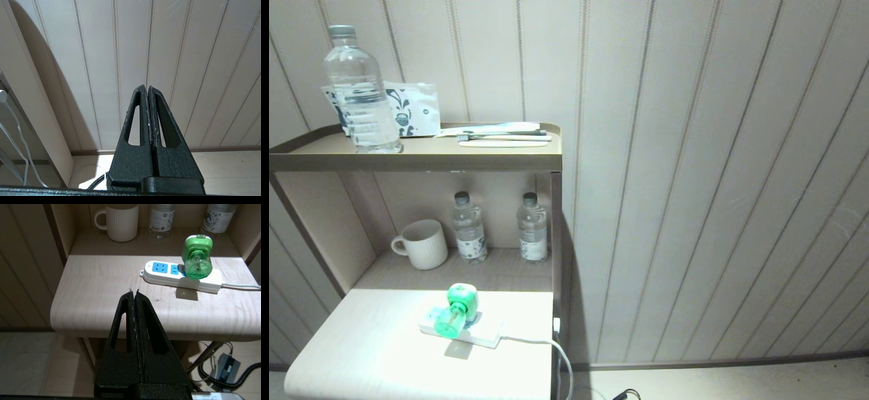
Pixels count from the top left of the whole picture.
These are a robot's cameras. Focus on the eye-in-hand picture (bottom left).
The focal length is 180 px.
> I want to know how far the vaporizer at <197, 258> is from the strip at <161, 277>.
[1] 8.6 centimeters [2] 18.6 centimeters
[1] 8.6 centimeters
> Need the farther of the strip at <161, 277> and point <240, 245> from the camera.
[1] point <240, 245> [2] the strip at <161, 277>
[1] point <240, 245>
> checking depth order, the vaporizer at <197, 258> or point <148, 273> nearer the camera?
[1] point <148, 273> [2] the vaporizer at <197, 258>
[2] the vaporizer at <197, 258>
